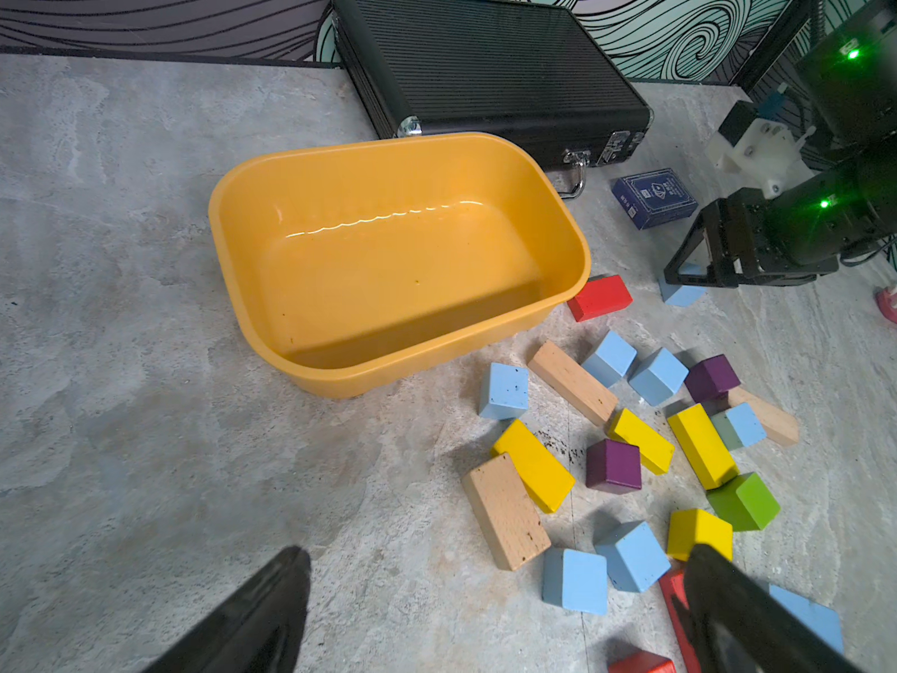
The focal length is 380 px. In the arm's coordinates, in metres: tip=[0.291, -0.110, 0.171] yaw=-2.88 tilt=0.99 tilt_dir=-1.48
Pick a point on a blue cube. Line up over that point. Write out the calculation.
Blue cube: at (576, 571)
Where the gripper would land: (428, 561)
Error right in the image ≈ 0.087 m
Error up in the image ≈ -0.006 m
Image right, in the arm's axes = (cos(yaw), sin(yaw)) = (cos(-2.88), sin(-2.88)) = (-0.966, -0.259)
Image up, in the arm's axes = (-sin(yaw), cos(yaw)) = (0.259, -0.966)
Move = error right × image right + error up × image up = 0.087 × (-0.966, -0.259) + (-0.006) × (0.259, -0.966) = (-0.086, -0.017) m
Target = tip + move = (0.291, -0.110) + (-0.086, -0.017) = (0.205, -0.127) m
Length of the move = √((-0.086)² + (-0.017)²) = 0.088 m
Lined up already (within 0.02 m)? 0.088 ≥ 0.02, so no
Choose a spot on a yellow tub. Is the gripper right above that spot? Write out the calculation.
Yellow tub: at (400, 250)
Where the gripper would land: (428, 561)
Error right in the image ≈ -0.044 m
Error up in the image ≈ 0.219 m
Image right, in the arm's axes = (cos(yaw), sin(yaw)) = (cos(-2.88), sin(-2.88)) = (-0.966, -0.259)
Image up, in the arm's axes = (-sin(yaw), cos(yaw)) = (0.259, -0.966)
Move = error right × image right + error up × image up = -0.044 × (-0.966, -0.259) + 0.219 × (0.259, -0.966) = (0.099, -0.200) m
Target = tip + move = (0.291, -0.110) + (0.099, -0.200) = (0.390, -0.310) m
Length of the move = √(0.099² + (-0.200)²) = 0.223 m
Lined up (within 0.02 m)? 0.223 ≥ 0.02, so no
